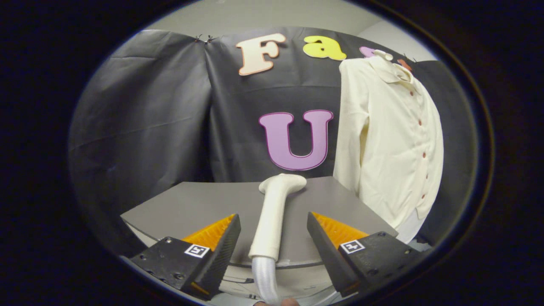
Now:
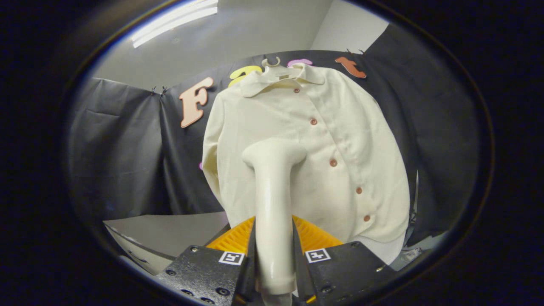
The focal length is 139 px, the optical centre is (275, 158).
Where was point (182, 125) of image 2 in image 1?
[242, 72]
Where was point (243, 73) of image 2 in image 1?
[318, 41]
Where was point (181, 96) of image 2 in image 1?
[238, 44]
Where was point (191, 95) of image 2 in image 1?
[255, 46]
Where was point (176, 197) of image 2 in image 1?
[222, 154]
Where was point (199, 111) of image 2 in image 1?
[268, 62]
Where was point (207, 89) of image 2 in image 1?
[278, 44]
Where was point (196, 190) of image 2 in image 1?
[250, 149]
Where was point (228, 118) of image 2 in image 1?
[374, 93]
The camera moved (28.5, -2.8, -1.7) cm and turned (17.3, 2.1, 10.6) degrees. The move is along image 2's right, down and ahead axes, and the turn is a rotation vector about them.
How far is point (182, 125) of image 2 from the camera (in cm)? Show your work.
Match in image 1: (242, 72)
Lens distortion: too large to triangulate
Depth ≈ 64.7 cm
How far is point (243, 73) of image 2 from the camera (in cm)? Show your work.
Match in image 1: (318, 41)
Lens distortion: too large to triangulate
Depth ≈ 68.3 cm
